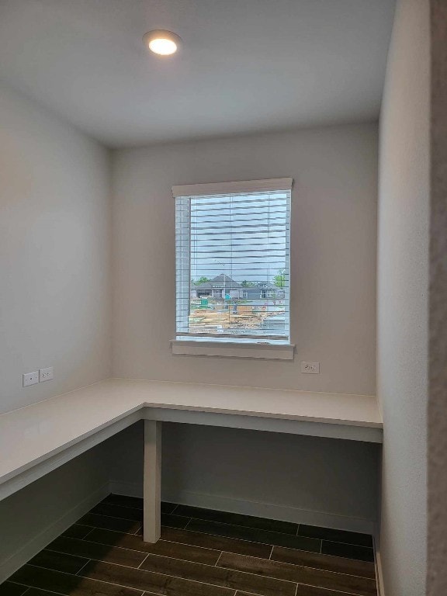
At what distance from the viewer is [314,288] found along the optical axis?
2971 mm

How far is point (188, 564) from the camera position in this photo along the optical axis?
2504 millimetres

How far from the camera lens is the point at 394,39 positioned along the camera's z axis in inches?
66.7

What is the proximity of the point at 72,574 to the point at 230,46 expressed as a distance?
2.84 metres

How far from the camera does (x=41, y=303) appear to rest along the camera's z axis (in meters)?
2.69

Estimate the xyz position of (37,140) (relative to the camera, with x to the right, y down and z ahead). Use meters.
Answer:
(-1.13, -0.96, 2.63)

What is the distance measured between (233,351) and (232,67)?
5.92 ft

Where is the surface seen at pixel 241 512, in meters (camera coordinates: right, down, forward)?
(0.13, 1.52, 3.08)

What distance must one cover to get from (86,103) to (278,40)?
4.13 ft

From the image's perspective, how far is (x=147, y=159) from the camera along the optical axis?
3.33m

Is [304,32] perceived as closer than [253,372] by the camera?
Yes

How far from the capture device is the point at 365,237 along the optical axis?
2.86 metres

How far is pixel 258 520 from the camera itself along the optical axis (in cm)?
300

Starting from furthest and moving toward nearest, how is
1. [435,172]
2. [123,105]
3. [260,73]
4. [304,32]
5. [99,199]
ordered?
[99,199] > [123,105] > [260,73] > [304,32] > [435,172]

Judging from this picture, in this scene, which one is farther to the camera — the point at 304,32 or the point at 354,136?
the point at 354,136

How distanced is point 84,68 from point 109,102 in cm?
38

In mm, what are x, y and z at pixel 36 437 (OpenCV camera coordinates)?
(-900, 669, 2086)

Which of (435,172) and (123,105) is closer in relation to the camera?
(435,172)

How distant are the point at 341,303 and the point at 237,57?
163 centimetres

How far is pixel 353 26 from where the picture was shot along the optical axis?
183 centimetres

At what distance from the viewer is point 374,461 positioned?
284cm

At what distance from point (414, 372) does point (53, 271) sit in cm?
233

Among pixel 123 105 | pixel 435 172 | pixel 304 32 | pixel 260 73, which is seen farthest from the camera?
pixel 123 105
